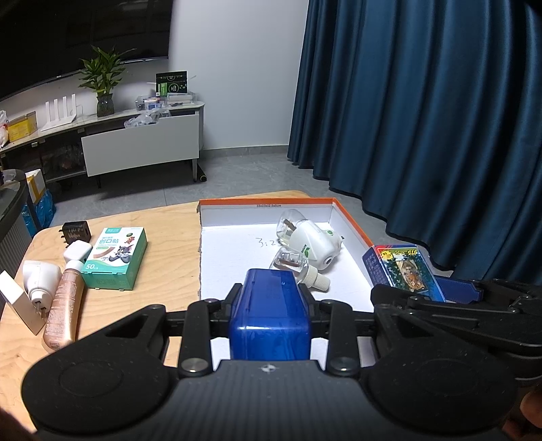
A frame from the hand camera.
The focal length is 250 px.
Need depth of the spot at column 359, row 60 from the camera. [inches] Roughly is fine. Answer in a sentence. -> The depth of the spot at column 359, row 60 is 41 inches.
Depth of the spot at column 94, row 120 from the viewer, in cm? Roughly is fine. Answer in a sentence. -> Measured from the camera, the spot at column 94, row 120 is 98 centimetres away.
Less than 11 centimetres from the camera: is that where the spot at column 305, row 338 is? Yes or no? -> yes
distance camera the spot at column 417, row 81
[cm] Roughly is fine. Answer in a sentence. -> From the lens, the spot at column 417, row 81 is about 84 centimetres away.
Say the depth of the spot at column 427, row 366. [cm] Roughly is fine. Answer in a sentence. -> In camera coordinates, the spot at column 427, row 366 has a depth of 5 centimetres.
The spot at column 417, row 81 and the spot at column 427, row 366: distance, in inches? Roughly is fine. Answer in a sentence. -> The actual distance between the spot at column 417, row 81 and the spot at column 427, row 366 is close to 48 inches.
